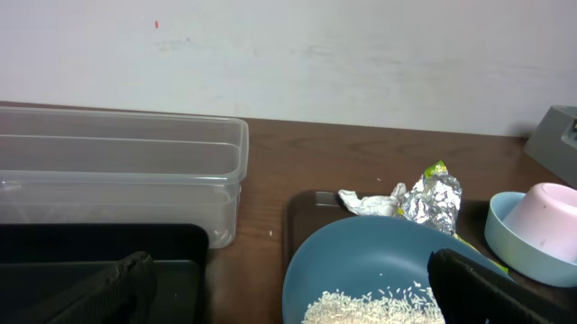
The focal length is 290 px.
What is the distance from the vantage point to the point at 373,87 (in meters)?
0.600

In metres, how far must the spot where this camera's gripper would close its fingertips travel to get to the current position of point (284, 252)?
0.225

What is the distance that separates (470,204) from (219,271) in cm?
35.8

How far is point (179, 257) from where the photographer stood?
288 mm

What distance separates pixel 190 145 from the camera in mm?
400

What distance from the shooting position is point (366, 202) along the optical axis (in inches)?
14.70

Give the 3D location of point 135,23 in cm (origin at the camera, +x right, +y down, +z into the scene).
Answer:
(-28.0, -25.1, 52.2)

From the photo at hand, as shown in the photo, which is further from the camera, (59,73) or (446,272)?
(59,73)

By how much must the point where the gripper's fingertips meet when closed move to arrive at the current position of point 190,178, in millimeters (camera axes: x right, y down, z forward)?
(-89, -19, 167)

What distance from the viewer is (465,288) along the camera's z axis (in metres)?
0.074

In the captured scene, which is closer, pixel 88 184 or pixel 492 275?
pixel 492 275

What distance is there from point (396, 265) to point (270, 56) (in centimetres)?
43.2

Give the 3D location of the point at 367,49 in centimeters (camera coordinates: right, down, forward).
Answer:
(14.7, -21.9, 56.1)

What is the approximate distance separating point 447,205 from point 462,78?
38.4 cm

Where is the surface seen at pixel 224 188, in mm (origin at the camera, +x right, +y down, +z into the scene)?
(-62, 24, 277)

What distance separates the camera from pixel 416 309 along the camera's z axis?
26.3 cm

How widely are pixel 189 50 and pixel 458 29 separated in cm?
51.0

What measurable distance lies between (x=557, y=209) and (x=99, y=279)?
1.244ft

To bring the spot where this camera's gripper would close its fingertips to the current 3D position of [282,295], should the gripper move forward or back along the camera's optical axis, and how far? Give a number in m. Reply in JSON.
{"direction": "forward", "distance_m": 0.116}

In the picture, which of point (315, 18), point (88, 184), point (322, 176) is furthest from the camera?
point (315, 18)

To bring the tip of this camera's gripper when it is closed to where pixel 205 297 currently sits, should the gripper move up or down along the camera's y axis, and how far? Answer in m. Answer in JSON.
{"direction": "down", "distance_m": 0.087}

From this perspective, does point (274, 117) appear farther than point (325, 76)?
Yes

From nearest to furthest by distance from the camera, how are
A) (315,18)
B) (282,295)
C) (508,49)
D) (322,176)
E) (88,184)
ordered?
1. (282,295)
2. (88,184)
3. (322,176)
4. (315,18)
5. (508,49)

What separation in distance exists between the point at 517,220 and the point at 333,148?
0.964ft

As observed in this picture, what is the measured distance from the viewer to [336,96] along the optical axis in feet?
1.991

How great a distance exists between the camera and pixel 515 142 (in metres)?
0.645

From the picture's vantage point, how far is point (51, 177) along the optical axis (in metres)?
0.261
